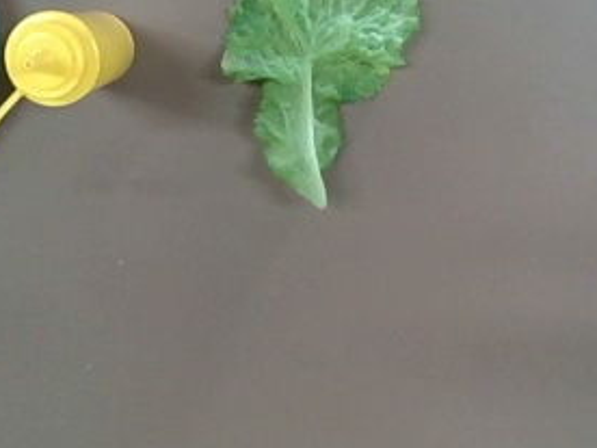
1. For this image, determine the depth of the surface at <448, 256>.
587 mm
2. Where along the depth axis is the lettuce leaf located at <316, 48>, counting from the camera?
528 mm
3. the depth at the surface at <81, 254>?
584 mm
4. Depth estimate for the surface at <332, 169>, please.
571 mm
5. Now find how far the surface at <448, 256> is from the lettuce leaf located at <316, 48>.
172 mm
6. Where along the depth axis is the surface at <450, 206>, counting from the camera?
578 mm
